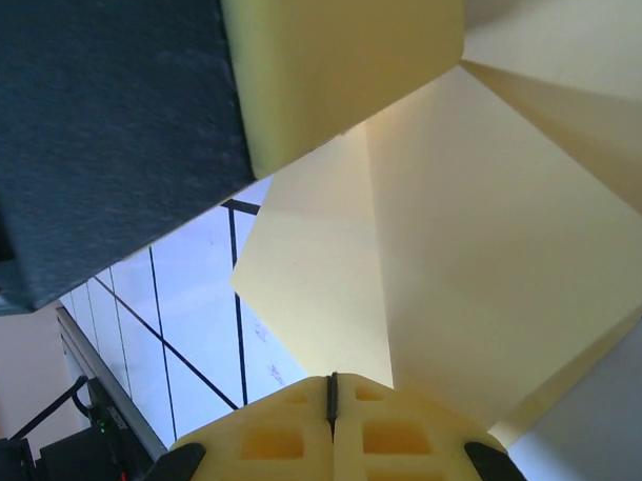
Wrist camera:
- please estimate depth for the surface at 587,443
1. 0.222 meters
2. 0.078 meters
3. 0.131 meters
4. 0.374 meters
- 2
- Give me the range from the camera to the surface at 639,241.
1. 0.139 meters
2. 0.612 meters
3. 0.292 meters
4. 0.066 meters
- 4
- please estimate depth for the surface at 383,435
1. 0.049 meters
2. 0.023 meters
3. 0.071 meters
4. 0.033 meters
- 3
- Let me know the depth of the surface at 589,119.
1. 0.034 meters
2. 0.068 meters
3. 0.017 meters
- 2
- How far is the surface at 240,232 from where the picture was taken?
1. 0.113 meters
2. 0.162 meters
- 2
